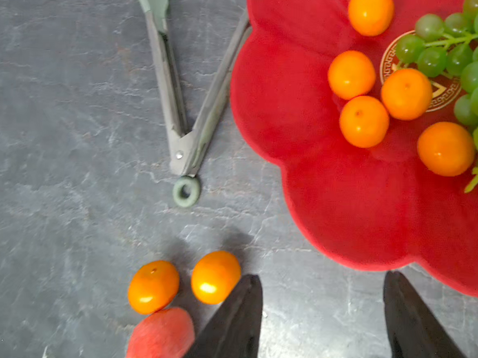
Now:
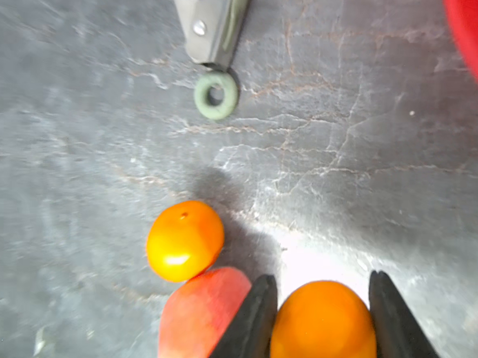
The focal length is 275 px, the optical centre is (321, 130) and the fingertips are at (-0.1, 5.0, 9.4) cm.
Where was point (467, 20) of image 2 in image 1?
[292, 187]
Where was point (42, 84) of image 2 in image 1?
[80, 170]
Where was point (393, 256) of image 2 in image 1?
[282, 309]
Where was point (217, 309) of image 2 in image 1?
[164, 333]
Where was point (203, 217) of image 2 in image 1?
[166, 272]
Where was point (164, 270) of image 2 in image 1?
[137, 305]
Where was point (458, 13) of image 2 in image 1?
[287, 183]
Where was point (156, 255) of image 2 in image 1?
[134, 294]
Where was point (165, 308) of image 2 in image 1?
[133, 331]
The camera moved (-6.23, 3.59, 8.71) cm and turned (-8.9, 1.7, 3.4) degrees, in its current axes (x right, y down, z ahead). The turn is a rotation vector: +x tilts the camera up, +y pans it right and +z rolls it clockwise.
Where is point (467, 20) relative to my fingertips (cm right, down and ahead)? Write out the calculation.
Same point in image 1: (292, 187)
Lens distortion: small
With the camera's turn undone = (292, 187) rotated by (8.9, -1.7, -3.4) degrees = (287, 145)
Shift in x = 287 - 467 = -180 px
Pixels from centre = 287 - 321 = -34 px
Depth = (focal length × move right - pixels from centre × move ahead) / shift = (275 × (-6.23) - (-34) × 8.71) / (-180) = (-1713.25 - (-296.14)) / (-180) = -1417.11 / (-180) = 7.9 cm
Right of the camera = (x - centre x) × depth / focal length = (467 - 321) × 7.9 / 275 = 4.2 cm
Down from the camera = (y - centre y) × depth / focal length = (20 - 130) × 7.9 / 275 = -3.2 cm
From the fingertips = (right, down, depth) - fingertips = (4.2, -3.2, 7.9) - (-0.1, 5.0, 9.4) = (4.3, -8.2, -1.5) cm
Between the fingers? no
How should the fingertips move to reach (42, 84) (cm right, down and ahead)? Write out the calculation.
Same point in image 1: (80, 170)
Lens distortion: small, but non-square pixels can throw off triangulation
Depth by eye ≈ 17.0 cm
Right of the camera ≈ -17.3 cm
Down from the camera ≈ -2.7 cm
From the fingertips = (right, down, depth) - fingertips = (-17.3, -2.7, 17.0) - (-0.1, 5.0, 9.4) = (-17.2, -7.7, 7.6) cm
Between the fingers? no
